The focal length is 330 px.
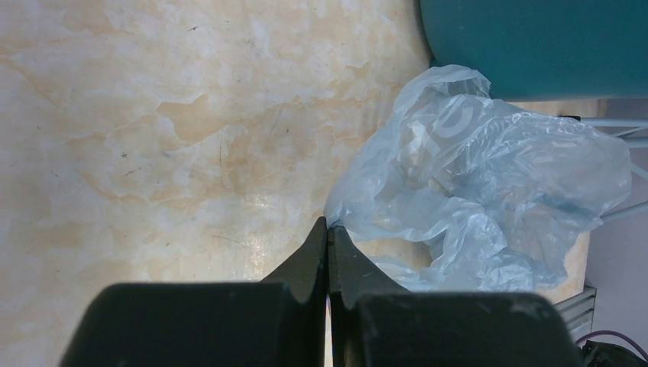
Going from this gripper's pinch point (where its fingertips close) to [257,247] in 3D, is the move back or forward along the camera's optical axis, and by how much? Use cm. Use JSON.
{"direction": "forward", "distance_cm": 9.9}

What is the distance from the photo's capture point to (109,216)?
192 mm

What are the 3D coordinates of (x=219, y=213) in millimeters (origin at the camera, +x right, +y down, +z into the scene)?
(-76, 21, 229)

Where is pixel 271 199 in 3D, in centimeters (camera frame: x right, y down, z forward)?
(-4.4, 1.2, 25.1)

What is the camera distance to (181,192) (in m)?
0.213

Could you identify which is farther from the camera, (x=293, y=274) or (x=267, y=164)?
(x=267, y=164)

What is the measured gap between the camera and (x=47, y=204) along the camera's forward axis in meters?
0.175

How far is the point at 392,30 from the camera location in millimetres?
306

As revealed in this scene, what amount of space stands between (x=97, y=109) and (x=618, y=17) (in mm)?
308

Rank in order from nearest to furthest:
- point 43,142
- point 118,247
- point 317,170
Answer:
1. point 43,142
2. point 118,247
3. point 317,170

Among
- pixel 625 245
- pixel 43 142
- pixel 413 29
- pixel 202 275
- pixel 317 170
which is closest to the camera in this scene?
pixel 43 142

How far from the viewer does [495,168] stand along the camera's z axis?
30.9cm

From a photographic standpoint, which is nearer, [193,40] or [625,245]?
[193,40]

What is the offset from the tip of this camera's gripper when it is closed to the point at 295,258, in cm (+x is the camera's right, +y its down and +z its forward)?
(-1.0, 0.3, -5.1)

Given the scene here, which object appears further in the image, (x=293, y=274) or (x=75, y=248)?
(x=75, y=248)

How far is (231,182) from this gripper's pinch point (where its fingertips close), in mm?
110

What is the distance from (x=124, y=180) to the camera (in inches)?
7.63

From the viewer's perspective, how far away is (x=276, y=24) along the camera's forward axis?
0.785ft

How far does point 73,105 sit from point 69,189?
4.5 cm

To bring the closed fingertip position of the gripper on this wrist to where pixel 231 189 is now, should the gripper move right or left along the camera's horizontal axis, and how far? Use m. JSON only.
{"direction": "left", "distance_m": 0.069}

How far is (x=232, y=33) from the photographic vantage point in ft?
0.730

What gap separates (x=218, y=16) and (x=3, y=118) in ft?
0.425

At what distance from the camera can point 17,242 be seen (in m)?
0.169

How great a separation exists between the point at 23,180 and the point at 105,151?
0.127 feet

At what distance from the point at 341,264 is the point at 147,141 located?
164 mm

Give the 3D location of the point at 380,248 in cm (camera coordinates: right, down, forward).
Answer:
(4.8, 6.1, 31.1)

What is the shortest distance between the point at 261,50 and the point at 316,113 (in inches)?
2.47
